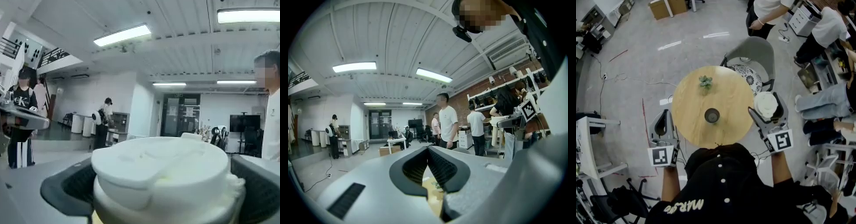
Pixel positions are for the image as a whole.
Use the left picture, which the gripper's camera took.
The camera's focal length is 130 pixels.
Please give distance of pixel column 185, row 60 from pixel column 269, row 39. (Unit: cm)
219.9
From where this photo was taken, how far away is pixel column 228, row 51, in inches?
89.4
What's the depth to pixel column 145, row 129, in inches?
202.5
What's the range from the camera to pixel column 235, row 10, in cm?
94.1
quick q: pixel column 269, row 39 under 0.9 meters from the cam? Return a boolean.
False
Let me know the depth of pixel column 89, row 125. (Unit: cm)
482.0
